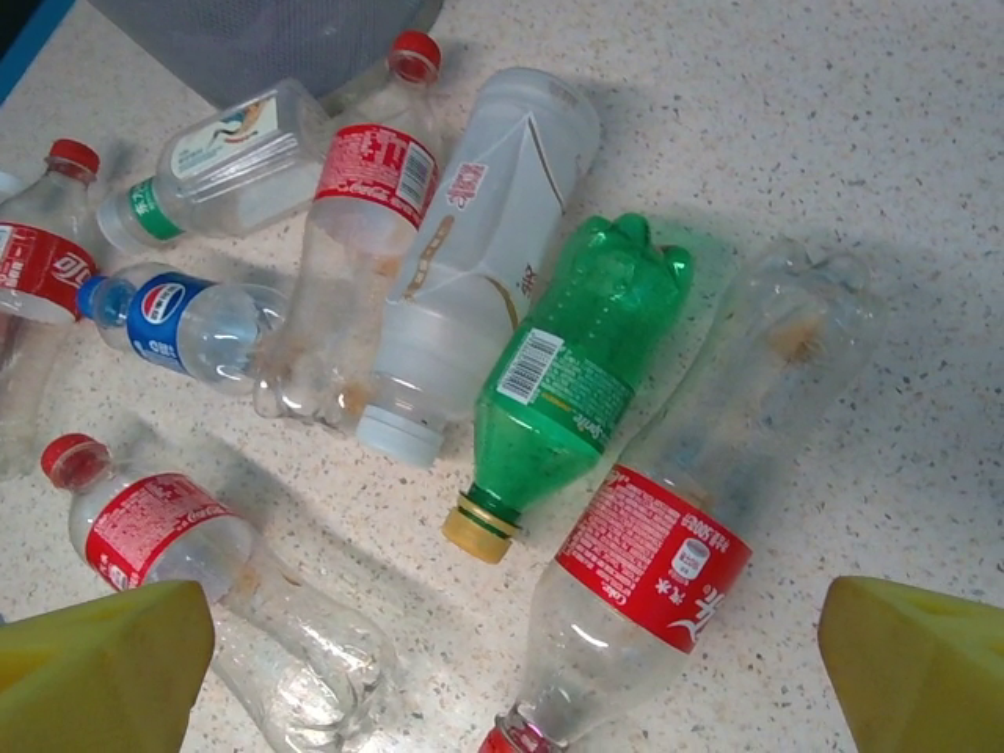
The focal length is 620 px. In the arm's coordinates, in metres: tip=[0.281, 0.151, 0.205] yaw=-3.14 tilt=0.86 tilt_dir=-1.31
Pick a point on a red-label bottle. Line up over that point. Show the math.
Red-label bottle: pixel (659, 557)
Going straight down, the gripper lands at: (621, 614)
Error right in the picture ≈ 0.015 m
Error up in the picture ≈ 0.019 m
Picture right, in the arm's axes = (cos(yaw), sin(yaw)) = (cos(-3.14), sin(-3.14)) = (-1.000, -0.002)
Picture up, in the arm's axes = (-sin(yaw), cos(yaw)) = (0.002, -1.000)
Move = error right * picture right + error up * picture up = 0.015 * (-1.000, -0.002) + 0.019 * (0.002, -1.000) = (-0.015, -0.019) m
New position = tip + move = (0.281, 0.151) + (-0.015, -0.019) = (0.266, 0.132) m
Length of the move = sqrt((-0.015)^2 + (-0.019)^2) = 0.024 m
Lined up before the move (within 0.02 m)? 0.024 >= 0.02, so no
